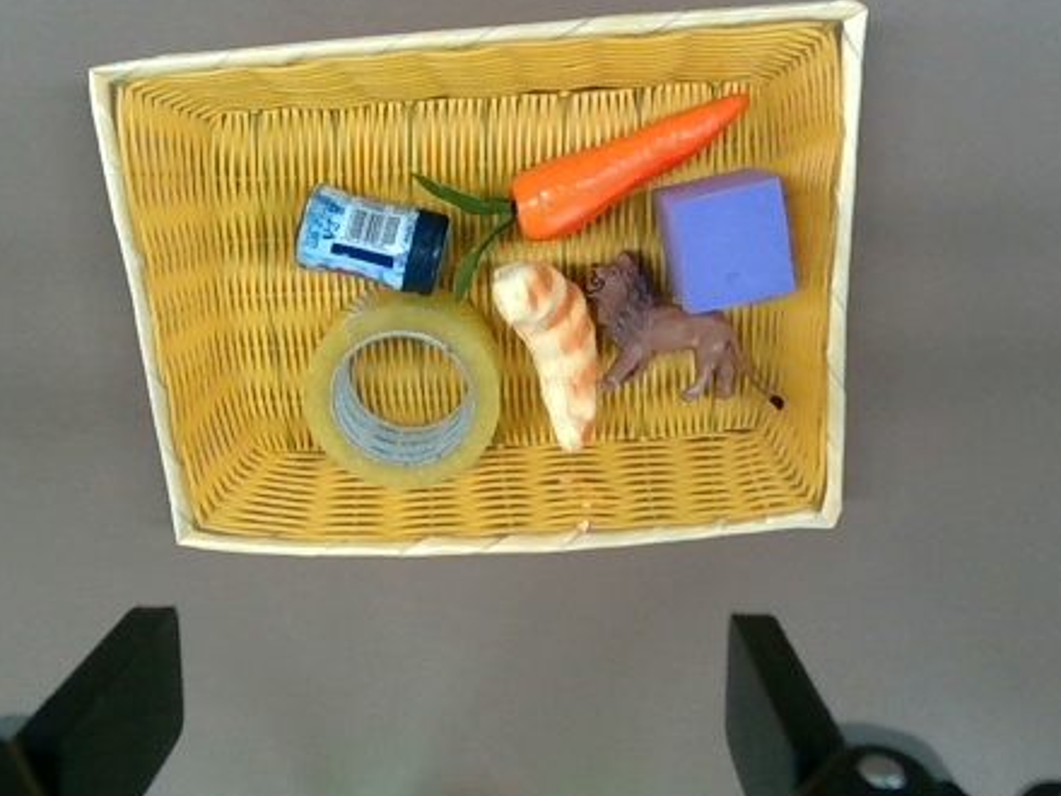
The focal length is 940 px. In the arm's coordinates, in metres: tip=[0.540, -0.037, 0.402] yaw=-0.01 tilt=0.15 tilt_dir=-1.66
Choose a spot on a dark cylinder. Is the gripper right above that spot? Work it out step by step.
Dark cylinder: at (372, 237)
Where the gripper would land: (505, 227)
Gap right in the image ≈ -0.071 m
Gap up in the image ≈ 0.000 m
Image right, in the arm's axes = (cos(yaw), sin(yaw)) = (cos(-0.01), sin(-0.01)) = (1.000, -0.010)
Image up, in the arm's axes = (-sin(yaw), cos(yaw)) = (0.010, 1.000)
Move = gap right · image right + gap up · image up = -0.071 · (1.000, -0.010) + 0.000 · (0.010, 1.000) = (-0.071, 0.001) m
Target = tip + move = (0.540, -0.037) + (-0.071, 0.001) = (0.469, -0.036) m
Length of the move = √((-0.071)² + 0.001²) = 0.071 m
Lined up (within 0.02 m)? 0.071 ≥ 0.02, so no
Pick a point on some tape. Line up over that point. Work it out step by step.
Tape: at (401, 391)
Where the gripper would land: (505, 227)
Gap right in the image ≈ -0.066 m
Gap up in the image ≈ -0.106 m
Image right, in the arm's axes = (cos(yaw), sin(yaw)) = (cos(-0.01), sin(-0.01)) = (1.000, -0.010)
Image up, in the arm's axes = (-sin(yaw), cos(yaw)) = (0.010, 1.000)
Move = gap right · image right + gap up · image up = -0.066 · (1.000, -0.010) + (-0.106) · (0.010, 1.000) = (-0.067, -0.105) m
Target = tip + move = (0.540, -0.037) + (-0.067, -0.105) = (0.473, -0.142) m
Length of the move = √((-0.067)² + (-0.105)²) = 0.125 m
Already lined up (within 0.02 m)? 0.125 ≥ 0.02, so no
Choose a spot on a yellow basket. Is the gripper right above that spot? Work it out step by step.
Yellow basket: at (145, 317)
Where the gripper would land: (505, 227)
Gap right in the image ≈ -0.195 m
Gap up in the image ≈ -0.040 m
Image right, in the arm's axes = (cos(yaw), sin(yaw)) = (cos(-0.01), sin(-0.01)) = (1.000, -0.010)
Image up, in the arm's axes = (-sin(yaw), cos(yaw)) = (0.010, 1.000)
Move = gap right · image right + gap up · image up = -0.195 · (1.000, -0.010) + (-0.040) · (0.010, 1.000) = (-0.195, -0.038) m
Target = tip + move = (0.540, -0.037) + (-0.195, -0.038) = (0.345, -0.075) m
Length of the move = √((-0.195)² + (-0.038)²) = 0.199 m
Lined up (within 0.02 m)? 0.199 ≥ 0.02, so no
